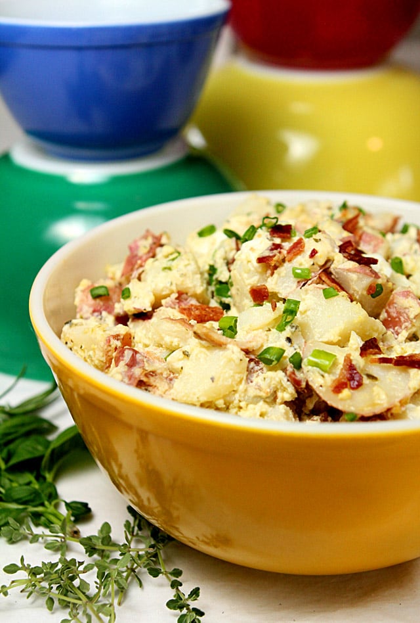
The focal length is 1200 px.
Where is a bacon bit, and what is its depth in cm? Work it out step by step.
Location: (195, 308)
Opposite edges: (167, 299), (221, 317)
Span in pixels = √((221 - 167)² + (317 - 299)²) = 57 px
Actual span ≈ 2.8 cm
Distance = focal length · actual span / span in pixels = 1200 · 2.8 / 57 = 58.9 cm
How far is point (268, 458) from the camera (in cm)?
50.2
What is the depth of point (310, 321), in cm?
56.0
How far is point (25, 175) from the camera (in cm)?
77.0
